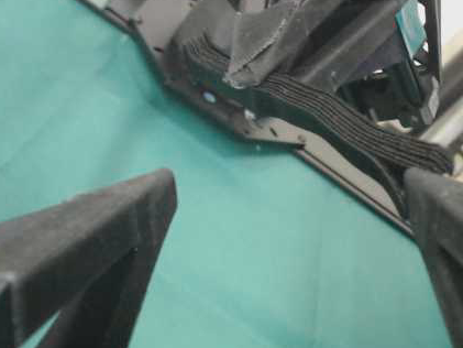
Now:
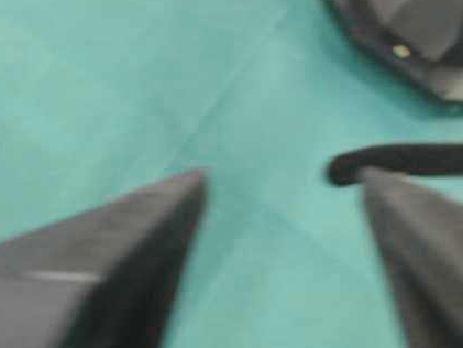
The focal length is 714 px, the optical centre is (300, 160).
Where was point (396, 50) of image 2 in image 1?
[205, 95]
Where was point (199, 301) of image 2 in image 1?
hidden
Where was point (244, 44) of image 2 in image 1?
[64, 86]
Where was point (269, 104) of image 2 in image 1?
[86, 137]
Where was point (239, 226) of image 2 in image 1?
hidden
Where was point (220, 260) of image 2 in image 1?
hidden
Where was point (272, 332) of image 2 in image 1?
hidden
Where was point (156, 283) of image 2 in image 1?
on the gripper
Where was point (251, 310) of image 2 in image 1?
hidden
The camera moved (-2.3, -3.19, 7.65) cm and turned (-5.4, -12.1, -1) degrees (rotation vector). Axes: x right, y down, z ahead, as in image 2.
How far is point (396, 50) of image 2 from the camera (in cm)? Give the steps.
Match in image 1: (205, 95)
Lens distortion: small
With the camera's turn undone = (205, 95) rotated by (5.4, 12.1, 1) degrees = (358, 26)
Disparity in x = 358 - 396 = -38 px
Pixels from centre = 358 - 300 = 58 px
Depth = (focal length · move right - pixels from centre · move ahead) / disparity = (714 · (-2.3) - 58 · 7.65) / (-38) = (-1642.2 - 443.7) / (-38) = -2085.9 / (-38) = 54.9 cm
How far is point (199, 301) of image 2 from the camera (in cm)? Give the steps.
Match in image 1: hidden, so can't triangulate
Estimated depth ≈ 33.3 cm
